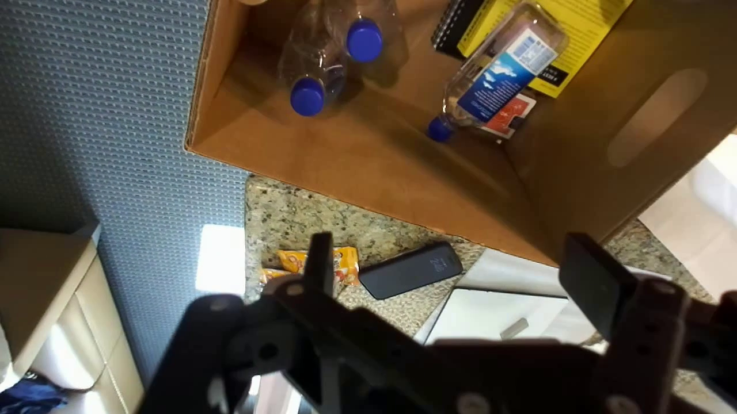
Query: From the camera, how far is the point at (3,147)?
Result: Around 167 cm.
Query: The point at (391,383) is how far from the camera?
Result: About 8 cm from the camera.
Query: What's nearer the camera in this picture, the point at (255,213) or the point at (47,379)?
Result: The point at (255,213) is nearer.
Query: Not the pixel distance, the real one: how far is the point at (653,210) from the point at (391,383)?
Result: The distance is about 66 cm.
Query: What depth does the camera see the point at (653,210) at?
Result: Estimated at 61 cm.
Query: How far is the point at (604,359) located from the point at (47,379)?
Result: ~258 cm
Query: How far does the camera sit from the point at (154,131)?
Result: It's 165 cm away.
